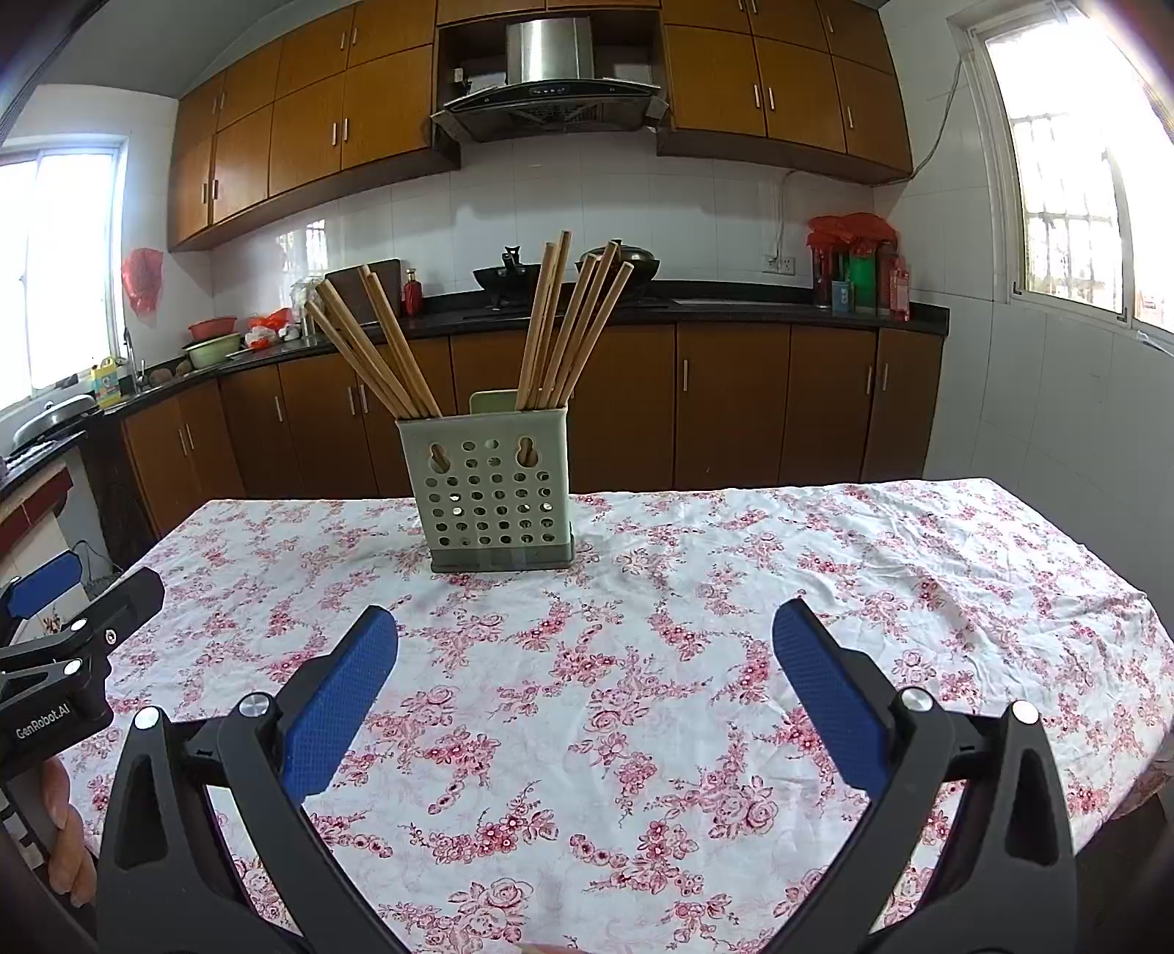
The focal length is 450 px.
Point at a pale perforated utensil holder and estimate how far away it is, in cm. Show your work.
Location: (491, 511)
Opposite edges: (480, 392), (491, 570)
Size in pixels = √((491 − 480)² + (570 − 392)²) = 178 px
Actual size ≈ 15.0 cm
Distance from the camera = focal length × actual size ÷ size in pixels = 450 × 15.0 ÷ 178 = 37.9 cm
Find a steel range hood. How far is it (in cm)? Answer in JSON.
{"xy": [552, 91], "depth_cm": 113.1}
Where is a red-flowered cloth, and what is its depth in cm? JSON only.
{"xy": [588, 756], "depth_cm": 20.9}
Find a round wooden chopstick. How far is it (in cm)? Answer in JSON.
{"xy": [564, 392], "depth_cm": 31.3}
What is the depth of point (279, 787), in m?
0.045
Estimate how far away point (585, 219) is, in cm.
170.6
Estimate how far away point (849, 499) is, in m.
0.462
